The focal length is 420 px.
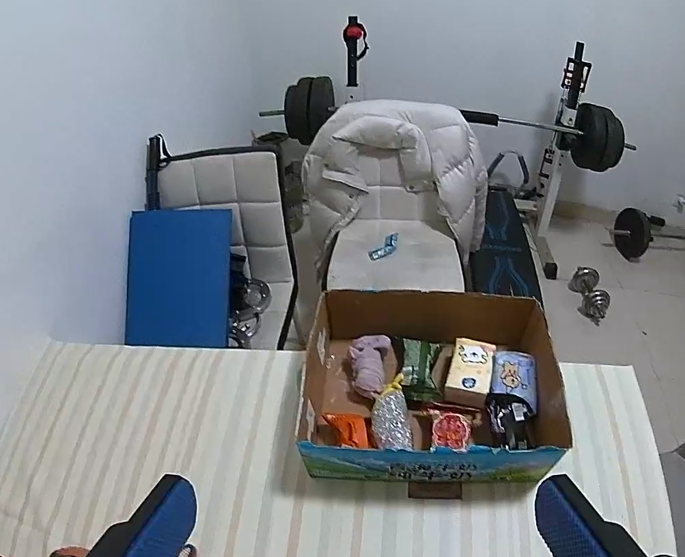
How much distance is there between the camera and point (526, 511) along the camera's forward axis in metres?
0.44

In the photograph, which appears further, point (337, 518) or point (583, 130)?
point (583, 130)

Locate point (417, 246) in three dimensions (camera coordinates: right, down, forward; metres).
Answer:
(0.233, -0.103, 1.310)

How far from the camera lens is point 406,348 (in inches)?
23.60

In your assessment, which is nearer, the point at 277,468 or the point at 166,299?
the point at 277,468

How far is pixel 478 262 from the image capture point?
5.292ft

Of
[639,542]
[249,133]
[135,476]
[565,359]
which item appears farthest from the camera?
[249,133]

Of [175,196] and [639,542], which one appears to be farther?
[175,196]

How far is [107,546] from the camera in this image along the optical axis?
68mm

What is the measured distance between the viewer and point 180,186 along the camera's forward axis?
3.534 ft

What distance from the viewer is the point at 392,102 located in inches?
49.42

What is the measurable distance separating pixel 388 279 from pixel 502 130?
1173 millimetres

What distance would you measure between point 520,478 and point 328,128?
1.10m

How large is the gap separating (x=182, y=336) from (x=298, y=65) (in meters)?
1.42

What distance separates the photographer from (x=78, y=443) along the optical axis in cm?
54.7

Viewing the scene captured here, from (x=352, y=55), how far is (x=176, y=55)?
0.73 m

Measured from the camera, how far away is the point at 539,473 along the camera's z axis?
45.2cm

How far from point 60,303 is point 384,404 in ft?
2.33

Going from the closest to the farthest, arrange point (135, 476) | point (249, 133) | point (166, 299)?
point (135, 476) < point (166, 299) < point (249, 133)

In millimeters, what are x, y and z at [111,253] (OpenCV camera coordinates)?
(-564, -81, 929)

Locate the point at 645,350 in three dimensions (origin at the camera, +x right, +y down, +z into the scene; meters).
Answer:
(1.277, 0.248, 1.433)

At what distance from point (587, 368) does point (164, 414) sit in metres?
0.69

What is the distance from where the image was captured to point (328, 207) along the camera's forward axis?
1.39 m
